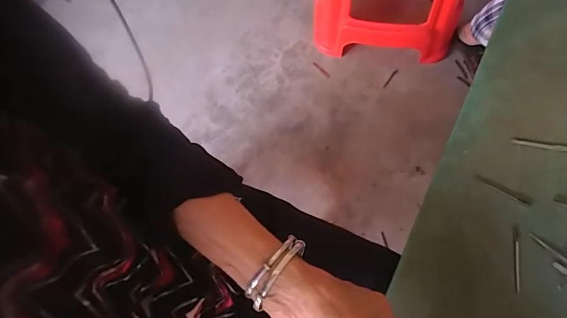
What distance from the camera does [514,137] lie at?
447mm

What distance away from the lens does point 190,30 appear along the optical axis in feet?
4.052

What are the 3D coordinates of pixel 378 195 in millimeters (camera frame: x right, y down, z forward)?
(258, 99, 1065)

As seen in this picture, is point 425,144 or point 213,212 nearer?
point 213,212

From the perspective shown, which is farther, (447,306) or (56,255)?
(447,306)

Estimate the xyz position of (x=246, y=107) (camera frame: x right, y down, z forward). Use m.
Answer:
(-0.105, -0.150, 1.161)

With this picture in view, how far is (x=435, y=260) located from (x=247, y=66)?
897 mm

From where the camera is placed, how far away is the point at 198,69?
1.205 m

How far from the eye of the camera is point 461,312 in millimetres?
414

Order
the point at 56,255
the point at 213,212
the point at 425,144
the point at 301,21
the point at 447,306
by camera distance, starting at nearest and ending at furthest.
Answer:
the point at 56,255, the point at 213,212, the point at 447,306, the point at 425,144, the point at 301,21

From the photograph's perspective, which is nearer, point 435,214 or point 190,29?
point 435,214

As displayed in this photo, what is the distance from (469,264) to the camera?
425mm

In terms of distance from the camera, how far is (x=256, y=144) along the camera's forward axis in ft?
3.740

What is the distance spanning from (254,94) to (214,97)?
0.116 m

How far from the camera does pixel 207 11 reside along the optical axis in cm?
124.8

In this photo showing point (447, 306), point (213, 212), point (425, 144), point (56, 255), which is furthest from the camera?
point (425, 144)

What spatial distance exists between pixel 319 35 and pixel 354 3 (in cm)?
22.3

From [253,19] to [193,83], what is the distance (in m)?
0.272

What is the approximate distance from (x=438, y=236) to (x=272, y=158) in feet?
2.403

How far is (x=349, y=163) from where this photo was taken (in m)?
1.088

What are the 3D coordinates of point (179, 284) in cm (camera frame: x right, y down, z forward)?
(-9.8, 12.0, 40.0)

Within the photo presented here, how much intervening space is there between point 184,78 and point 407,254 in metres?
0.931

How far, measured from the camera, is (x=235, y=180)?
378mm
